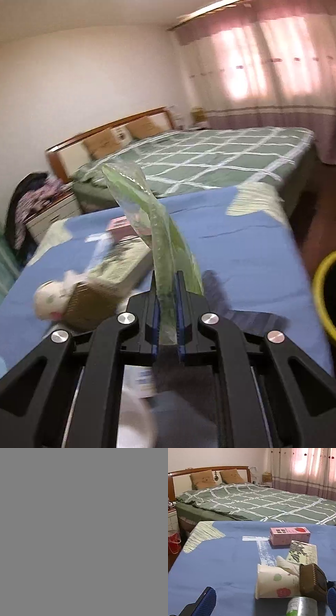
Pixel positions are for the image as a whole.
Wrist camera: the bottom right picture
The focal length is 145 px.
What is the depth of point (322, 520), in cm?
124.7
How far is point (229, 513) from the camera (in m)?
1.272
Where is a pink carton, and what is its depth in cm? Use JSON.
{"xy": [290, 535], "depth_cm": 43.8}
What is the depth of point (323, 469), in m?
2.662
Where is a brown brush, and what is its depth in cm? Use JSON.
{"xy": [312, 580], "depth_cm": 23.2}
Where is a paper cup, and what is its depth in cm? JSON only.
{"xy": [276, 584], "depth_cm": 23.7}
